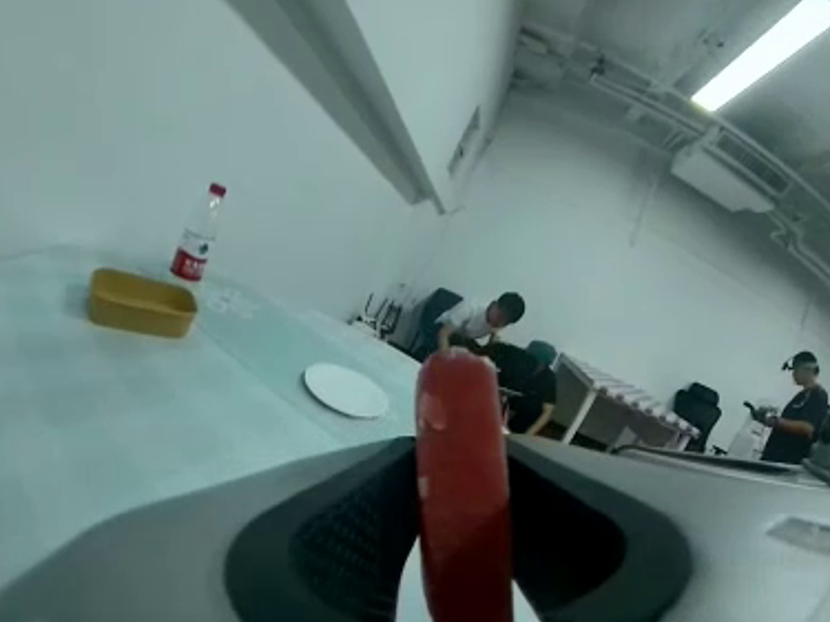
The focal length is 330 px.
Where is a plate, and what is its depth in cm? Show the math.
Location: (346, 390)
Edge pixels: (304, 370), (389, 413)
Size in pixels = √((389 − 304)² + (413 − 370)²) = 95 px
Physical size ≈ 16.5 cm
Depth = focal length × physical size / size in pixels = 330 × 16.5 / 95 = 57.3 cm
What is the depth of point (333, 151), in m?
1.19
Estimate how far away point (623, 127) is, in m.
2.96
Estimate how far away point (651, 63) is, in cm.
213.9
